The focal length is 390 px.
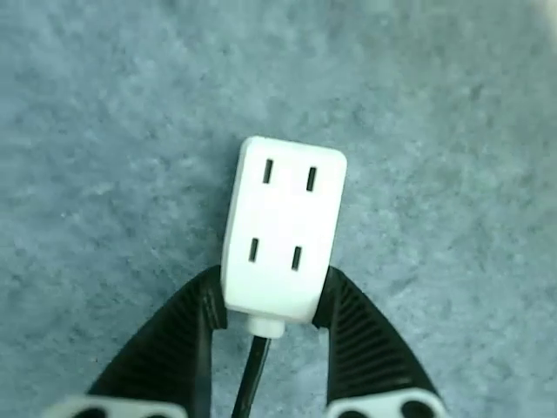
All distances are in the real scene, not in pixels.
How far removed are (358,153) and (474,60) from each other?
0.04 metres

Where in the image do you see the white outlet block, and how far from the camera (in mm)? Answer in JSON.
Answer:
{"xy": [281, 219], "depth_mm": 112}

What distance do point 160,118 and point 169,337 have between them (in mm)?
67

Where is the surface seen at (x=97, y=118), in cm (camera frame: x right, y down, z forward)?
(-5.9, -2.8, 12.2)

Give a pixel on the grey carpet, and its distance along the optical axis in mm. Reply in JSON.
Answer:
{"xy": [452, 131], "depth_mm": 130}

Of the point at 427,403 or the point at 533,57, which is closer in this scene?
the point at 427,403

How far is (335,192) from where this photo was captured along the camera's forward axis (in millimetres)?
111

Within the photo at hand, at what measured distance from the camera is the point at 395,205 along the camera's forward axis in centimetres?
13.8

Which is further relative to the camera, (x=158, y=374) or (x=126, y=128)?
(x=126, y=128)

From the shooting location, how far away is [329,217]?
0.366 feet

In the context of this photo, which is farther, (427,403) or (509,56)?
(509,56)

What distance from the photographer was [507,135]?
0.431 ft

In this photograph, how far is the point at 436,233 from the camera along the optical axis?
0.470 feet

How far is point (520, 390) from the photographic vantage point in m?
0.17

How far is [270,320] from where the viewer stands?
0.388 ft

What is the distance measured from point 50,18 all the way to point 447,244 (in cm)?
14.7

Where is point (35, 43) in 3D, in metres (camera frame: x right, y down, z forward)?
(-0.073, -0.048, 0.113)

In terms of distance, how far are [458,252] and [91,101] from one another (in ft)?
0.44

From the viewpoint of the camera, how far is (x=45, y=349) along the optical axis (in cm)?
15.3
